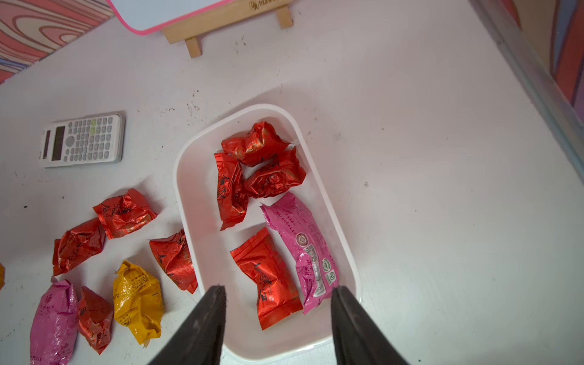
Prompt: Pushed sideways the long way to the frame's border, which border does the crinkled red foil tea bag @ (x=124, y=212) hit, right or left?
Response: right

Prompt: Would the right arm have the shorter reach to the crinkled red foil tea bag @ (x=124, y=212), if arms stood at the photo's left and right edges?
Response: no

